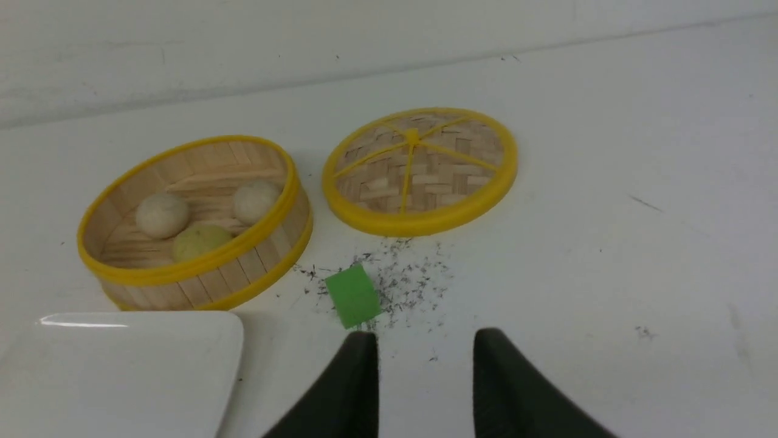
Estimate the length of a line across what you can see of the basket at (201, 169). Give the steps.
Real span ≈ 20.4 cm
Edge pixels: (93, 272), (301, 187)
Apparent span = √((301 − 93)² + (272 − 187)²) = 225 px
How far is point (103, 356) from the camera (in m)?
0.494
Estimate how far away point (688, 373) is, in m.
0.389
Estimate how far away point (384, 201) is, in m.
0.563
